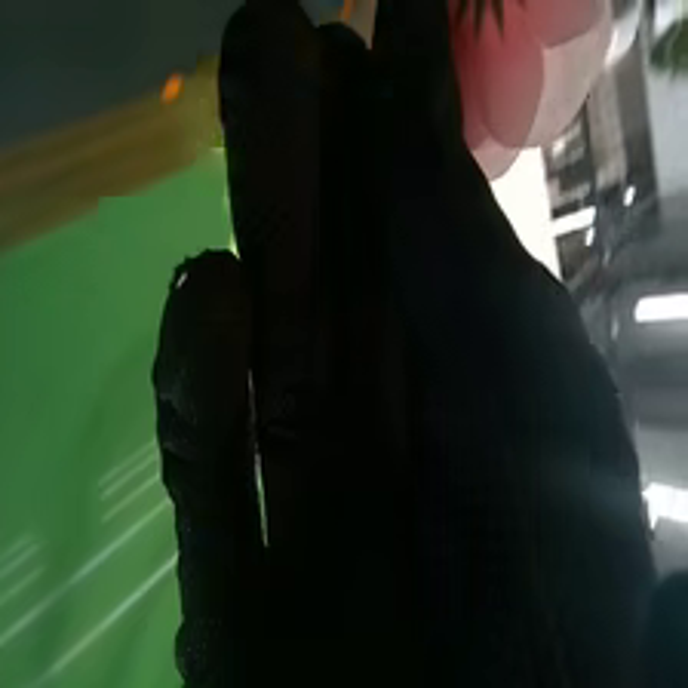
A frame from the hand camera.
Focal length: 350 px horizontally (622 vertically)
Camera distance of the spot at pixel (87, 96)?

About 22.3 centimeters

Which one's further back, the spot at pixel (118, 109) or the spot at pixel (130, 348)?

The spot at pixel (130, 348)

Tell me the distance between the camera and the spot at pixel (7, 250).

About 31.3 centimeters

